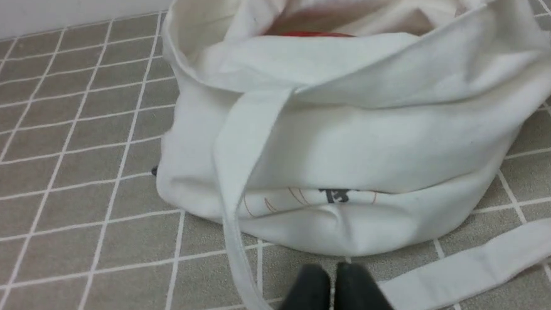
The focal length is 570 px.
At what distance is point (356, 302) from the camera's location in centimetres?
9.6

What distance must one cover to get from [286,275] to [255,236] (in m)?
0.032

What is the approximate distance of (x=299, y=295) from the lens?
0.098m

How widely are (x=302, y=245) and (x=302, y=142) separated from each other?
0.059 meters

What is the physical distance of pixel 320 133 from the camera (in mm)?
279

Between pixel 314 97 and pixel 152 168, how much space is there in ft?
0.546

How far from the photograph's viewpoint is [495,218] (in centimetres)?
29.8

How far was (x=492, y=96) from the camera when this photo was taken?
281mm

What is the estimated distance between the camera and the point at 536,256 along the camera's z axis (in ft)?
0.899

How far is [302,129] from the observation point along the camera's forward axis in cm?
27.9

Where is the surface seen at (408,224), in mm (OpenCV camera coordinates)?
(69, 36, 291)

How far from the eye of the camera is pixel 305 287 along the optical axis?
102 millimetres

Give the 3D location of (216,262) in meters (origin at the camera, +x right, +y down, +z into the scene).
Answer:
(-0.033, 0.060, 0.319)

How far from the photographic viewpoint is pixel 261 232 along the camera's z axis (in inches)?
12.12

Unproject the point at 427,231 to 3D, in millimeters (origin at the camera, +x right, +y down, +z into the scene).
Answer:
(80, 41, 294)
